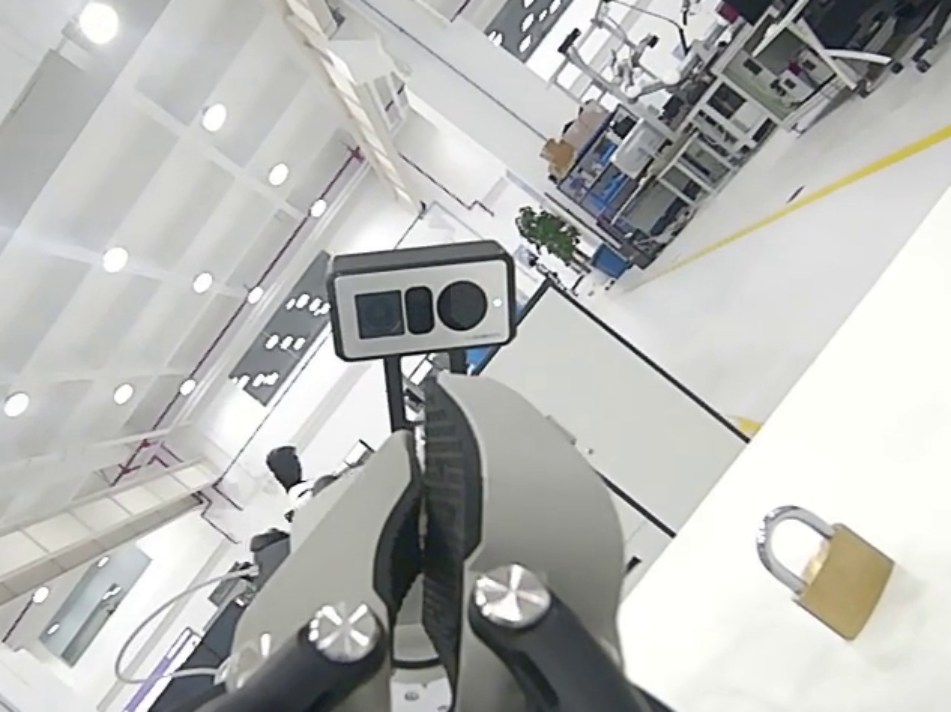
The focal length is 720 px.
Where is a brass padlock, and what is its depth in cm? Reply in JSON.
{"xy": [842, 580], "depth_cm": 33.0}
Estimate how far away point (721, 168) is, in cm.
594.0
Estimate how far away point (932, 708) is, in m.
0.260
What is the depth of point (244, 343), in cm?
670.8
